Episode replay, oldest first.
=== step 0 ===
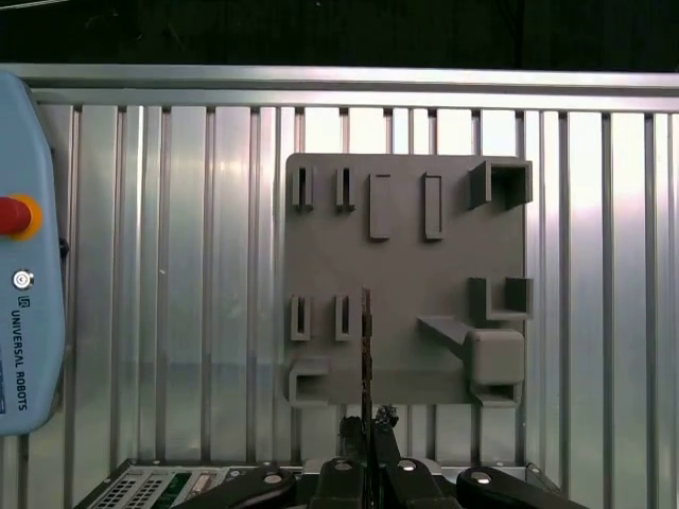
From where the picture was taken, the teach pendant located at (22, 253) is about thirty-three centimetres away.
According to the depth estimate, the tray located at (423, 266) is thirty-six centimetres from the camera.
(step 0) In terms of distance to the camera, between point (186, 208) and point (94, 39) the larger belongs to point (94, 39).
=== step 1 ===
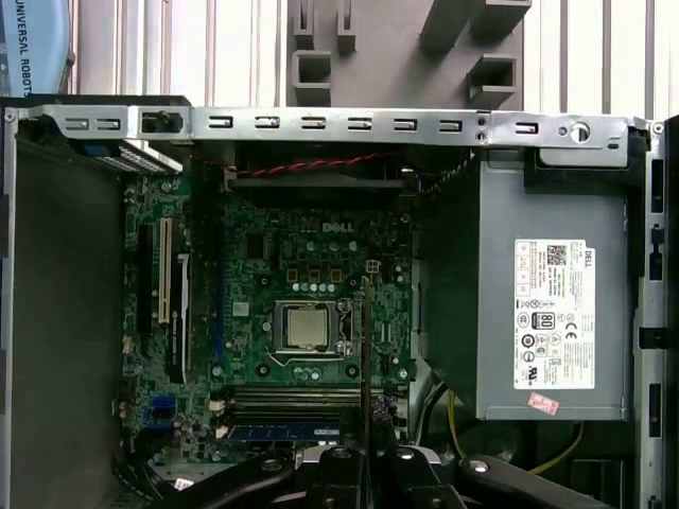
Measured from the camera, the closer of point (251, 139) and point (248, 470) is point (248, 470).
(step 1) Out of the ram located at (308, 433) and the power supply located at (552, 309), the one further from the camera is the ram.
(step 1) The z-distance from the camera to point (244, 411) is thirty-five centimetres.
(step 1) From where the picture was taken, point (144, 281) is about thirty-five centimetres away.
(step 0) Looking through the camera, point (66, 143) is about thirty-six centimetres away.
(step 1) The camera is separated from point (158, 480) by thirty centimetres.
